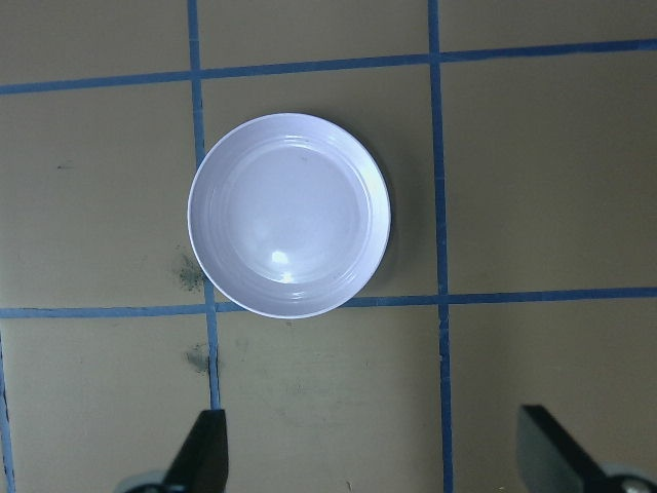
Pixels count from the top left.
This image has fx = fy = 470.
The z-distance from the camera to the spot at (171,225) is 19 inches.
The spot at (419,241) has a depth from the camera of 19 inches.
A straight line from the spot at (171,225) to the spot at (419,241) would be 10 inches long.
The estimated depth of the spot at (616,329) from the camera is 18 inches.
The estimated depth of the spot at (221,479) from the camera is 5 inches.
By my estimate, the spot at (490,268) is 19 inches from the camera.
The spot at (260,202) lies at roughly 19 inches from the camera.
